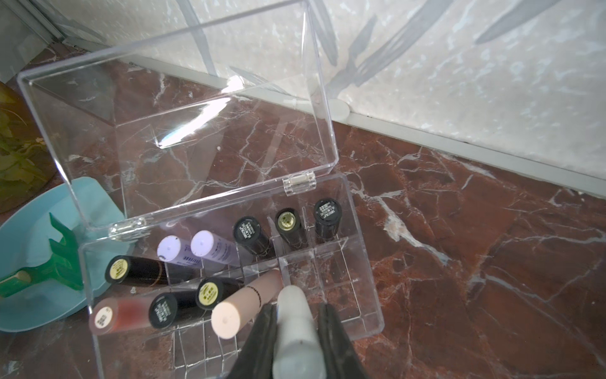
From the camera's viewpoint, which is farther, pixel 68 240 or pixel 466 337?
pixel 68 240

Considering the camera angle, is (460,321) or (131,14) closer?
(460,321)

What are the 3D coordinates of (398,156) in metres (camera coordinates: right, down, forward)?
(0.121, -0.038, 0.250)

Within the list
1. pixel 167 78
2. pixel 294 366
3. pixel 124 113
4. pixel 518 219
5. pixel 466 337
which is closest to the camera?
pixel 294 366

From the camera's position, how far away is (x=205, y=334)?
196mm

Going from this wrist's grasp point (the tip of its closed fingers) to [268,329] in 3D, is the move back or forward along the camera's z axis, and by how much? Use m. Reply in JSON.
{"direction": "back", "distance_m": 0.019}

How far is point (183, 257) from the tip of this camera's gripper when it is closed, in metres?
0.10

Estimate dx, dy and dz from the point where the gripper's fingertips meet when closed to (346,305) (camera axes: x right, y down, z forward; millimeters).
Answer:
(46, 49, 103)

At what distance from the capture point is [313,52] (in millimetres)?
260

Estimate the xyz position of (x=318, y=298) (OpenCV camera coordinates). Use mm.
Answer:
(22, 95, 202)

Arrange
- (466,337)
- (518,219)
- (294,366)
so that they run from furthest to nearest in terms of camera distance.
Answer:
(518,219), (466,337), (294,366)

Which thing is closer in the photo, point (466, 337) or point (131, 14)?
point (466, 337)

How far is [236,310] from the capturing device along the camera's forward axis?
119mm

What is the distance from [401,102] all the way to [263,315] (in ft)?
0.90

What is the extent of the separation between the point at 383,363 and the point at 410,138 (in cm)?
22.2

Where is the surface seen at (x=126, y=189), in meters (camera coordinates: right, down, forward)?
(-0.213, -0.001, 0.268)

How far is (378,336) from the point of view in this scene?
7.38 inches

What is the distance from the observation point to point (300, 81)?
11.84 inches

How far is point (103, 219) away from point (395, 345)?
335 mm

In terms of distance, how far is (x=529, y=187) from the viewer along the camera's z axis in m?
0.22

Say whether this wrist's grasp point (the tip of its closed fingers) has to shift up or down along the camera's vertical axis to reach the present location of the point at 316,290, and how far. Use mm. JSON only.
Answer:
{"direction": "down", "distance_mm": 39}

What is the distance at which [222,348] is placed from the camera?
0.19 meters

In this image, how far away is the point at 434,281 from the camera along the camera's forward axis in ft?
0.65

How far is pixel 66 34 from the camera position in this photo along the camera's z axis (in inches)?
17.07

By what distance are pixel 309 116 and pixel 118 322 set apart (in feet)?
0.86

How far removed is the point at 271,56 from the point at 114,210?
0.879 feet

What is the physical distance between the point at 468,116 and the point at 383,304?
0.22m
